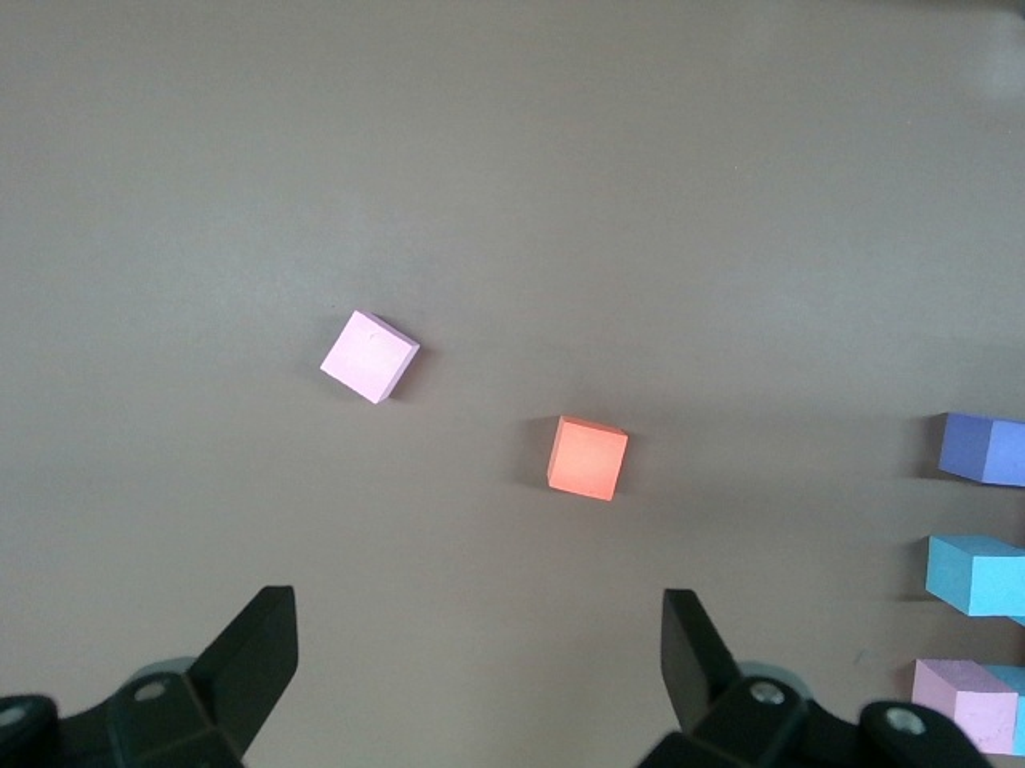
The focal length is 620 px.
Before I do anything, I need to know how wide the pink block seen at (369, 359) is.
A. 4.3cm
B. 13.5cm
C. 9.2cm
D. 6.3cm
D.
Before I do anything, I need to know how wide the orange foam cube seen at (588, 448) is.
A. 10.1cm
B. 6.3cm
B.
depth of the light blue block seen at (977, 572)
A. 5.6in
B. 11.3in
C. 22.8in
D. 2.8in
C.
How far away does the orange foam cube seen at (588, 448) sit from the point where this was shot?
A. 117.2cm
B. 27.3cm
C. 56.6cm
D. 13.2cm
C.
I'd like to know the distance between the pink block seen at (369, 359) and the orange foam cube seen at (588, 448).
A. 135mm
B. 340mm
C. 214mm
C.
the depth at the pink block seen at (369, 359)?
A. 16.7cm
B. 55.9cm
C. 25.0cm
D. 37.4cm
B.
